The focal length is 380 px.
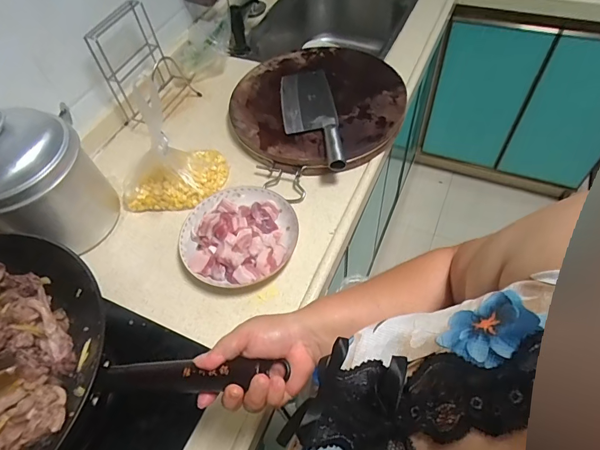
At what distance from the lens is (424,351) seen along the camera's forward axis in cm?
25.0

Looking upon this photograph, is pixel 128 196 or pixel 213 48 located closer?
pixel 128 196

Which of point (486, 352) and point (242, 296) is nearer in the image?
point (486, 352)

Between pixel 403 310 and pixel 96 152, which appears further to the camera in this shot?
pixel 96 152

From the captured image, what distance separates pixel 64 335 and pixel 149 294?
0.150m

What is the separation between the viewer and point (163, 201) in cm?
73.0

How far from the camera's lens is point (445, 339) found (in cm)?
24.4

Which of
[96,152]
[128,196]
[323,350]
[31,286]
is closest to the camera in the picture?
[323,350]

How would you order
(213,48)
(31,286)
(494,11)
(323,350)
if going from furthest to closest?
(494,11), (213,48), (31,286), (323,350)

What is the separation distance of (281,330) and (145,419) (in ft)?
0.934

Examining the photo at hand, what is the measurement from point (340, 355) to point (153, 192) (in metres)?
0.558

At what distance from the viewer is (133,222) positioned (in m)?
0.734

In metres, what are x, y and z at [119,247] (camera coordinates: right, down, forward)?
(-0.335, 0.042, 0.704)

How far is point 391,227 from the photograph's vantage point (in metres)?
1.829

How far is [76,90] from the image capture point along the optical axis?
79.4cm

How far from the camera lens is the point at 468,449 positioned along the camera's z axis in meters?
0.201

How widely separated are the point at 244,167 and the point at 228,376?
51.0 centimetres

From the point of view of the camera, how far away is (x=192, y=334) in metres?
0.585

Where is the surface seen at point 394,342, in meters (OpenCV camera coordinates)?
(0.069, 0.086, 0.278)

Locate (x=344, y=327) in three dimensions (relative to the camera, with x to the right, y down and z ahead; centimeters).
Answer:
(4.4, 10.3, 38.2)

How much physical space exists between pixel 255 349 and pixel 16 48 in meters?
0.704

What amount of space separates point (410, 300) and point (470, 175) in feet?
5.295

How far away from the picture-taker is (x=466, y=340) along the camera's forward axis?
232mm
